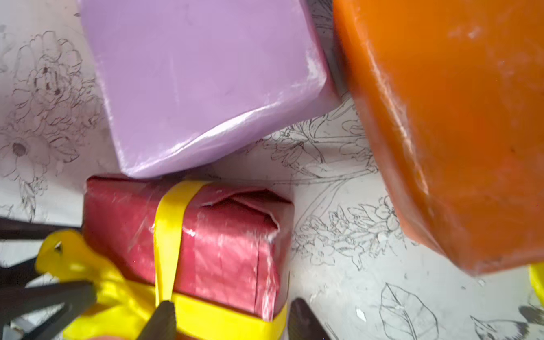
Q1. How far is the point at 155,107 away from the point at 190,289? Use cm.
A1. 10.0cm

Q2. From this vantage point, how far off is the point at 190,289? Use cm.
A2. 15.5cm

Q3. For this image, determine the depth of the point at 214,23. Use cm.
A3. 14.0cm

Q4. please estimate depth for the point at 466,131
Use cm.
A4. 12.3cm

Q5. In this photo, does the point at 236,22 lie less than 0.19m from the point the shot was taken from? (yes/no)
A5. Yes

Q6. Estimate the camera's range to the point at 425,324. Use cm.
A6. 20.6cm

